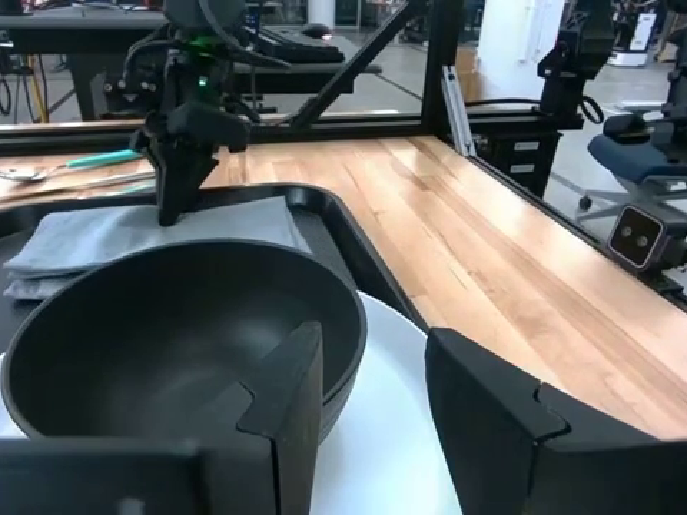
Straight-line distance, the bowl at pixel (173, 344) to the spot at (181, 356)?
9 mm

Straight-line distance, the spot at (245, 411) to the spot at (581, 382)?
289 mm

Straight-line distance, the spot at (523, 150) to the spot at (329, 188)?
410 mm

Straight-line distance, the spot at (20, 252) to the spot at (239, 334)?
240 mm

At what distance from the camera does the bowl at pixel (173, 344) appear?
273 mm

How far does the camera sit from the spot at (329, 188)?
557 mm

